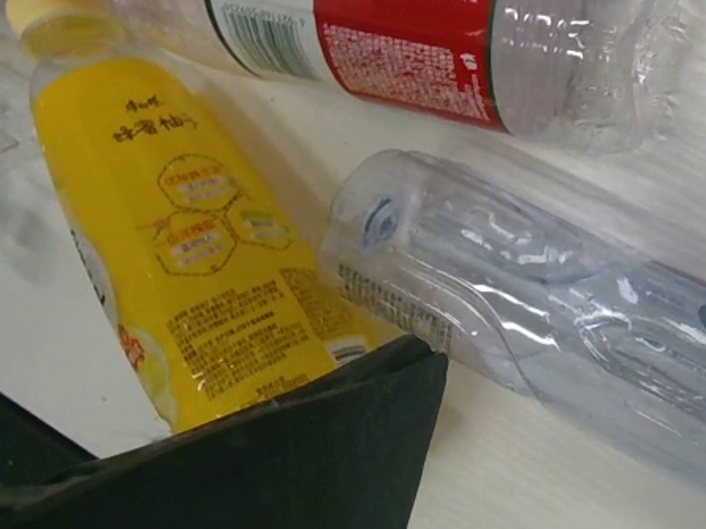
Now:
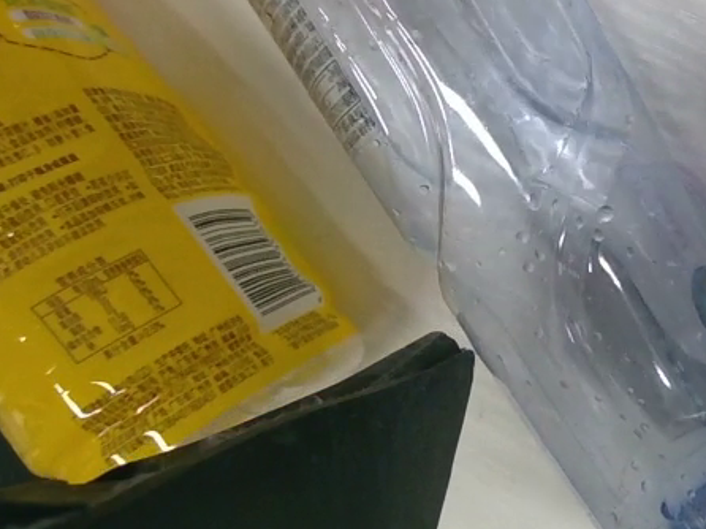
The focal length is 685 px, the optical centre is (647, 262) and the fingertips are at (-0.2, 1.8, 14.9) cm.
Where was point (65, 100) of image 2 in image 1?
[269, 277]
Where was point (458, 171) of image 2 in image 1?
[507, 323]
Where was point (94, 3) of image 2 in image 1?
[281, 209]
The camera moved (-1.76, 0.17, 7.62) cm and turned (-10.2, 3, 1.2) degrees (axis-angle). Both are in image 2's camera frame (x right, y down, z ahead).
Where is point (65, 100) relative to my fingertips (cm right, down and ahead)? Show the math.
Match in image 1: (269, 277)
Lens distortion: small
With the camera's turn undone = (269, 277) rotated by (10.2, -3, -1.2) degrees = (215, 161)
Disparity in x = 215 - 65 = 150 px
Pixels from centre = 215 - 647 = -432 px
Depth = (focal length × move right - pixels from centre × move ahead) / disparity = (685 × (-1.76) - (-432) × 7.62) / 150 = (-1205.6 - (-3291.84)) / 150 = 2086.24 / 150 = 13.9 cm
Right of the camera ≈ -12.0 cm
Down from the camera ≈ -3.3 cm
Offset = (right, down, depth) - fingertips = (-12.0, -3.3, 13.9) - (-0.2, 1.8, 14.9) = (-11.8, -5.1, -1.0) cm
Between the fingers? no
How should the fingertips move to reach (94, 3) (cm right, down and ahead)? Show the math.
Match in image 1: (281, 209)
Lens distortion: small
With the camera's turn undone = (281, 209) rotated by (10.2, -3, -1.2) degrees = (219, 88)
Disparity in x = 219 - 94 = 125 px
Pixels from centre = 219 - 647 = -428 px
Depth = (focal length × move right - pixels from centre × move ahead) / disparity = (685 × (-1.76) - (-428) × 7.62) / 125 = (-1205.6 - (-3261.36)) / 125 = 2055.76 / 125 = 16.4 cm
Right of the camera ≈ -13.4 cm
Down from the camera ≈ -6.3 cm
Offset = (right, down, depth) - fingertips = (-13.4, -6.3, 16.4) - (-0.2, 1.8, 14.9) = (-13.2, -8.1, 1.5) cm
Between the fingers? no
